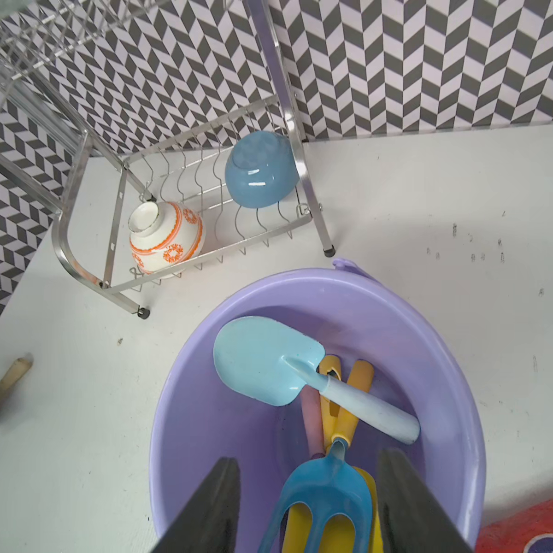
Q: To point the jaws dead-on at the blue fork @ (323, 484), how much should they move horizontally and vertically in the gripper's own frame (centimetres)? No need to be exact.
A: 3 to the right, then 14 down
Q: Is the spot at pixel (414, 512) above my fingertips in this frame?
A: no
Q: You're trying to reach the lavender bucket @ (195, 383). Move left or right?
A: left
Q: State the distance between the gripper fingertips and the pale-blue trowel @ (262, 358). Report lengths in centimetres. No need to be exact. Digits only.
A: 17
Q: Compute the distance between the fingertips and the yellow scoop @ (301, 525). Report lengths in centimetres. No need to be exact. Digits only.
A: 17
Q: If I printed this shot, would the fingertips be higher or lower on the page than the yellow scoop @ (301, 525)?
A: higher
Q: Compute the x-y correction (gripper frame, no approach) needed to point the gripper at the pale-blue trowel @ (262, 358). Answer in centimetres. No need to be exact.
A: 2 to the left, then 8 down
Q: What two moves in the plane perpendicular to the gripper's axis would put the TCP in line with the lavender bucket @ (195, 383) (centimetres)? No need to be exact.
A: 7 to the left, then 8 down
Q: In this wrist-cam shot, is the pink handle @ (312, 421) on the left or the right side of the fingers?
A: right
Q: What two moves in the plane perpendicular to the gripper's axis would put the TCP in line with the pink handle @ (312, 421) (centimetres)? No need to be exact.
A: 2 to the right, then 16 down
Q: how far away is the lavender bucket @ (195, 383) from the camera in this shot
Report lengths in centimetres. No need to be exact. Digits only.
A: 24
